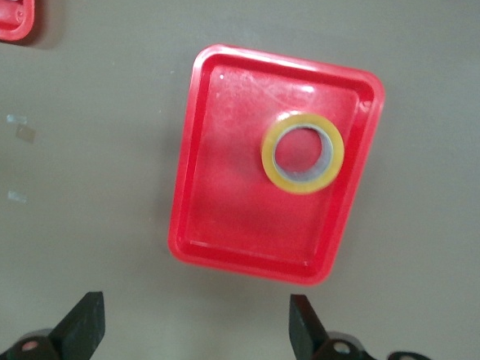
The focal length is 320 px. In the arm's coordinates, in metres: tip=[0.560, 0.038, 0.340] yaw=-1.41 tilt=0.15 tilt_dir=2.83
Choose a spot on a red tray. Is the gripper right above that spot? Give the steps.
Red tray: pixel (236, 222)
Spot straight below the gripper: (226, 170)
Offset right in the picture ~ 0.015 m
Offset up in the picture ~ -0.089 m
Picture right, in the arm's axes = (cos(yaw), sin(yaw)) = (cos(-1.41), sin(-1.41)) = (0.160, -0.987)
Picture up, in the arm's axes = (-sin(yaw), cos(yaw)) = (0.987, 0.160)
Move = offset right * picture right + offset up * picture up = 0.015 * (0.160, -0.987) + (-0.089) * (0.987, 0.160) = (-0.085, -0.029) m
New position = tip + move = (0.560, 0.038) + (-0.085, -0.029) = (0.475, 0.009) m
Distance to move = sqrt((-0.085)**2 + (-0.029)**2) = 0.090 m
Lined up (within 0.02 m)? 0.090 >= 0.02, so no
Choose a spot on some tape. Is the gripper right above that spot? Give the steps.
Tape: pixel (319, 176)
Spot straight below the gripper: (226, 170)
Offset right in the picture ~ 0.135 m
Offset up in the picture ~ -0.002 m
Picture right, in the arm's axes = (cos(yaw), sin(yaw)) = (cos(-1.41), sin(-1.41)) = (0.160, -0.987)
Picture up, in the arm's axes = (-sin(yaw), cos(yaw)) = (0.987, 0.160)
Move = offset right * picture right + offset up * picture up = 0.135 * (0.160, -0.987) + (-0.002) * (0.987, 0.160) = (0.020, -0.134) m
New position = tip + move = (0.560, 0.038) + (0.020, -0.134) = (0.580, -0.096) m
Distance to move = sqrt(0.020**2 + (-0.134)**2) = 0.135 m
Lined up (within 0.02 m)? 0.135 >= 0.02, so no
